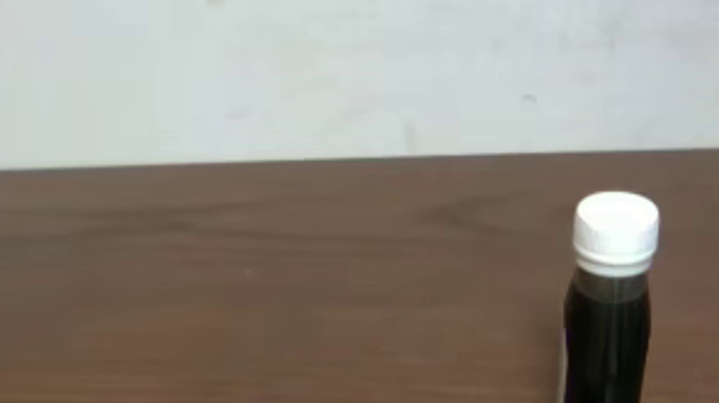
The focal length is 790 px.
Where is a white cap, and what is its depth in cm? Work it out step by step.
Pixel: (615, 217)
Endpoints: (574, 234), (657, 234)
Span in pixels = 657 - 574 = 83 px
Actual span ~ 2.9 cm
Distance = focal length * actual span / span in pixels = 790 * 2.9 / 83 = 27.6 cm
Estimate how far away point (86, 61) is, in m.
0.595
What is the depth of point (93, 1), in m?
0.569
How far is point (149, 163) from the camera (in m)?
0.639
